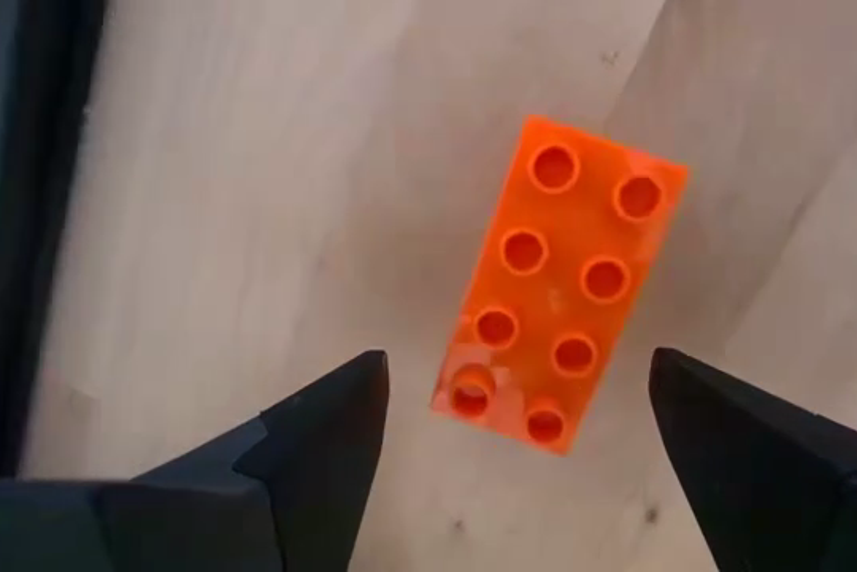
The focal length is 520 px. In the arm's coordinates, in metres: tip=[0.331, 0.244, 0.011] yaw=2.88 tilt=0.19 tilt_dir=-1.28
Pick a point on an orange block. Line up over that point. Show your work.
Orange block: pixel (564, 286)
Spot straight below the gripper: (522, 381)
Gap right in the picture ≈ 0.007 m
Gap up in the picture ≈ 0.023 m
Picture right, in the arm's axes = (cos(yaw), sin(yaw)) = (cos(2.88), sin(2.88)) = (-0.966, 0.259)
Picture up, in the arm's axes = (-sin(yaw), cos(yaw)) = (-0.259, -0.966)
Move = gap right * picture right + gap up * picture up = 0.007 * (-0.966, 0.259) + 0.023 * (-0.259, -0.966) = (-0.013, -0.020) m
Goal = tip + move = (0.331, 0.244) + (-0.013, -0.020) = (0.318, 0.224) m
Distance to move = sqrt((-0.013)^2 + (-0.020)^2) = 0.024 m
Lined up before the move (within 0.02 m)? 0.024 >= 0.02, so no
